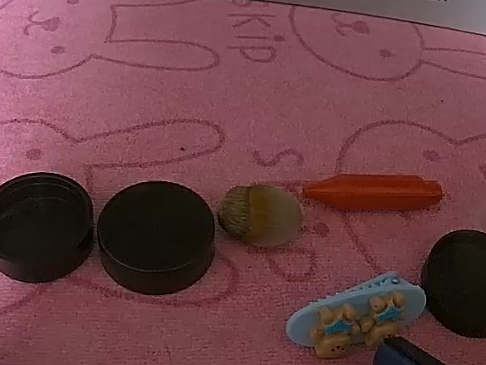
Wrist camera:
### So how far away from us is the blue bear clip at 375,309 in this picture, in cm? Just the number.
15.3

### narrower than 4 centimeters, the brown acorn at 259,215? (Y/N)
Y

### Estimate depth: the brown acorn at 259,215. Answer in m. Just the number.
0.175

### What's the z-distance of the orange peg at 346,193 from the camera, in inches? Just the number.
7.4

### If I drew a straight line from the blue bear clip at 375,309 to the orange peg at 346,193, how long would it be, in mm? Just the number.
46

